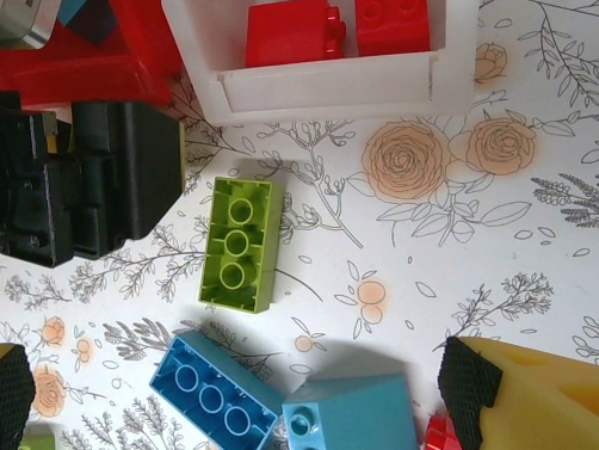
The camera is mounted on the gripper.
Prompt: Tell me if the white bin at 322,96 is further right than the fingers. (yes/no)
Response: Yes.

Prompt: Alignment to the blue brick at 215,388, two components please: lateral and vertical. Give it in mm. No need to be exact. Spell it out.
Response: Left by eight millimetres and down by one hundred nineteen millimetres.

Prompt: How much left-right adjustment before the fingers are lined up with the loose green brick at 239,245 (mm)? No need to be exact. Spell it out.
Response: Right by four millimetres.

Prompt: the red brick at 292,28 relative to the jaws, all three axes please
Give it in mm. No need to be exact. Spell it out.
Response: Right by twenty-nine millimetres, up by forty-six millimetres and forward by one hundred fifty-nine millimetres.

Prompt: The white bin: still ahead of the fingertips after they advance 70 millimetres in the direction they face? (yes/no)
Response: Yes.

